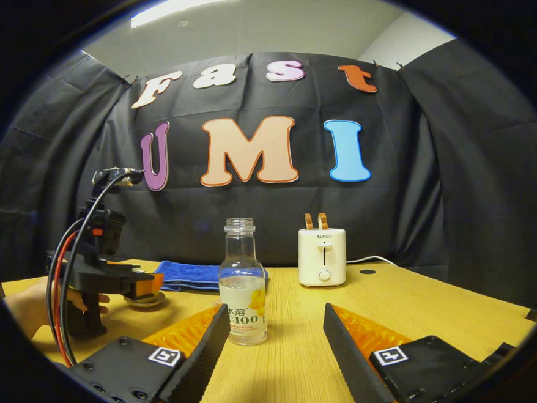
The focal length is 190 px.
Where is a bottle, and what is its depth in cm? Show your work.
Location: (243, 285)
Opposite edges: (218, 282), (267, 281)
Apparent size = sqrt((267 - 218)^2 + (282 - 281)^2) = 49 px
Physical size ≈ 6.0 cm
Distance from the camera = focal length * physical size / apparent size = 190 * 6.0 / 49 = 23.3 cm
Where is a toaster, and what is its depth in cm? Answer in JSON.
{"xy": [321, 256], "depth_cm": 46.1}
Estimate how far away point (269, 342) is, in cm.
22.8
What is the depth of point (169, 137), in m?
0.679
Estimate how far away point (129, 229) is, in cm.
66.7
